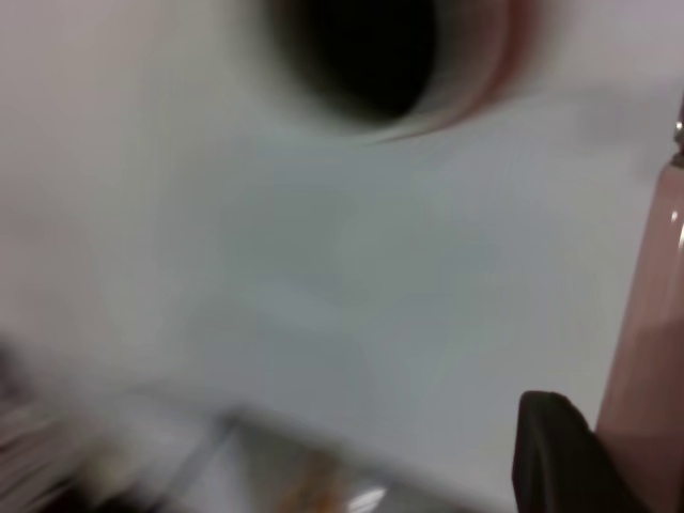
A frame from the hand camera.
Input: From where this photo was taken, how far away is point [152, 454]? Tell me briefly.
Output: Maybe 21.1 in.
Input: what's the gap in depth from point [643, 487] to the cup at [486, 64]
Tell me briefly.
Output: Depth difference is 6.7 in.
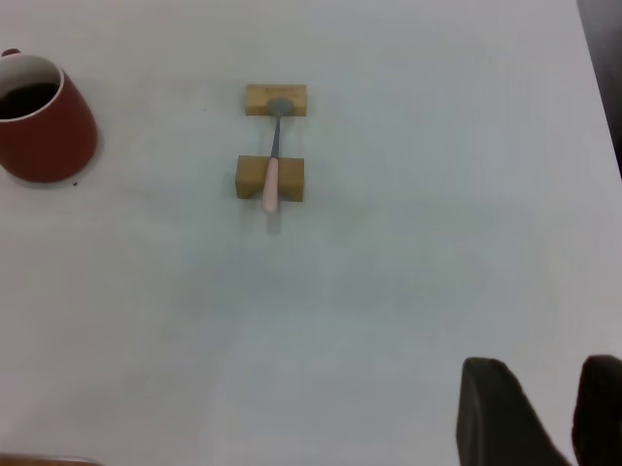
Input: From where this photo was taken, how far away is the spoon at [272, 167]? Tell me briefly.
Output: Maybe 21.0 in.
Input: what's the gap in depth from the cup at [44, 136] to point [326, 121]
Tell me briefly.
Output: Depth difference is 4.0 in.
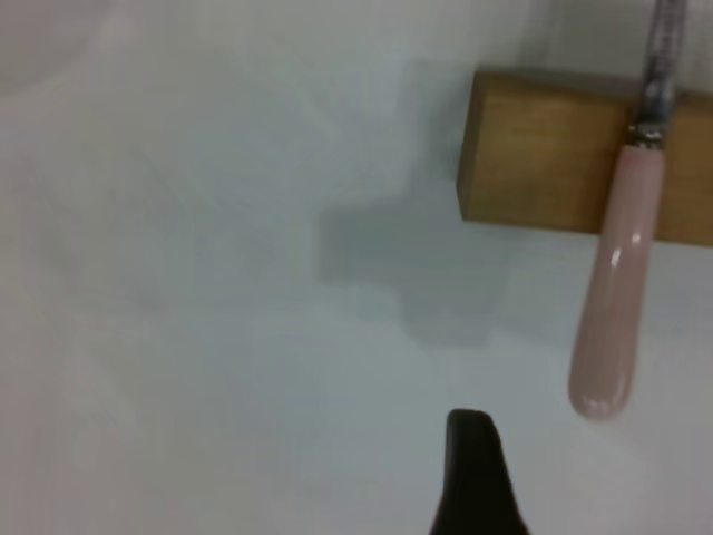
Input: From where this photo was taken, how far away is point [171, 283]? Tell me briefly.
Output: Maybe 8.8 in.
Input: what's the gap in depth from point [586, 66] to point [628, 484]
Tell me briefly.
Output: Depth difference is 1.6 in.
